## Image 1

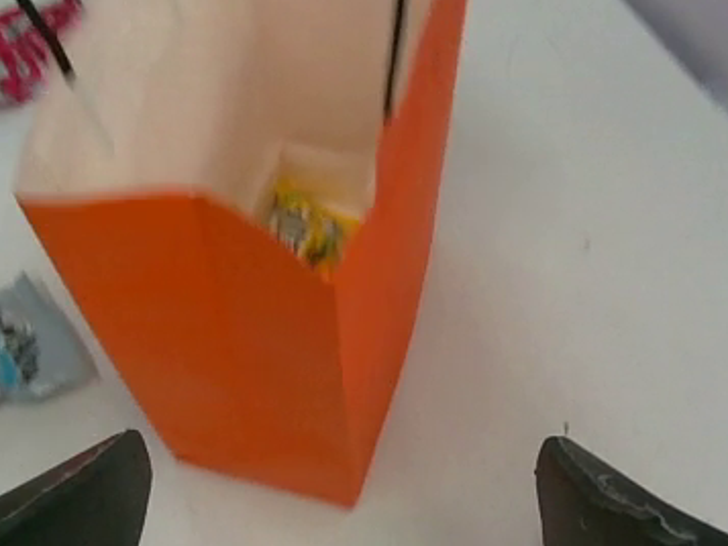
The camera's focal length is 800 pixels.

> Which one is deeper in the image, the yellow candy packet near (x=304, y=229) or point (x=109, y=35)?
The yellow candy packet near (x=304, y=229) sits farther back.
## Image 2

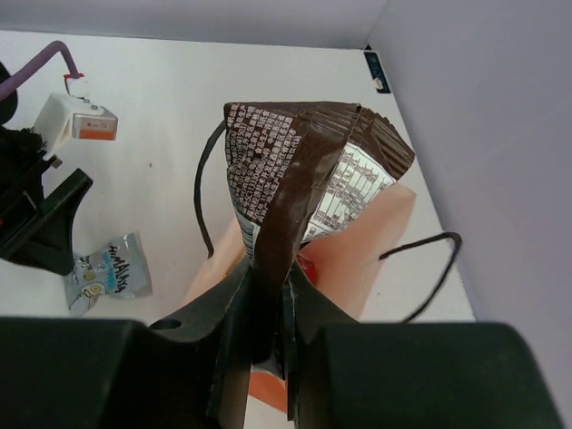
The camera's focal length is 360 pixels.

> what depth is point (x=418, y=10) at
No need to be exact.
66 cm from the camera.
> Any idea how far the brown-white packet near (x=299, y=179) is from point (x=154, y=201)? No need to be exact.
They're about 46 cm apart.
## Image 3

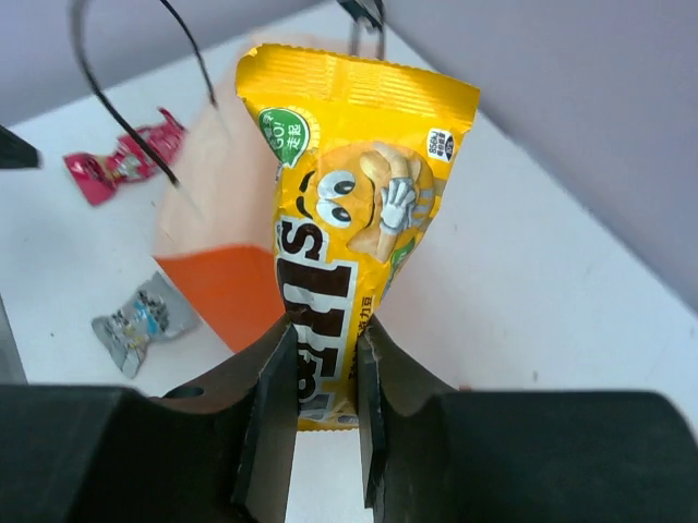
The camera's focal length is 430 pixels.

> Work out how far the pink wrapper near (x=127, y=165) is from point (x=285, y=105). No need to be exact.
57 cm or so.
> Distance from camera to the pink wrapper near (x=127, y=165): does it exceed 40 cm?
Yep.
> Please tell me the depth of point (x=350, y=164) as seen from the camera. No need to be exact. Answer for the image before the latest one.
Point (x=350, y=164) sits about 11 cm away.
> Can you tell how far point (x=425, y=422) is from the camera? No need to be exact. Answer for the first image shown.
Maybe 50 cm.
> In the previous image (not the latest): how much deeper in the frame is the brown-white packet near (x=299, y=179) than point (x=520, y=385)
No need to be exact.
Roughly 8 cm.
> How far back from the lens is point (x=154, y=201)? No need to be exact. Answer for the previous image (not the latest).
52 cm or so.
